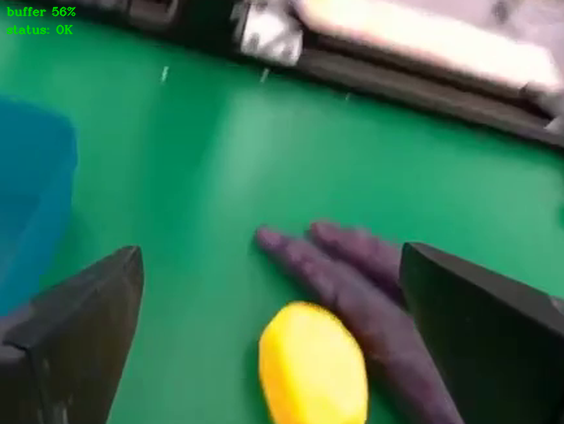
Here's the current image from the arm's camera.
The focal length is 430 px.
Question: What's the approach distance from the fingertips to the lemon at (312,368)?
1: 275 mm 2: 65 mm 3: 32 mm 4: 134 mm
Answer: 2: 65 mm

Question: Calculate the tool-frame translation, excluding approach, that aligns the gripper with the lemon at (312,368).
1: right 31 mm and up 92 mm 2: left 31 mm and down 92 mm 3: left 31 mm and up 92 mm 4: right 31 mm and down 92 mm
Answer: 4: right 31 mm and down 92 mm

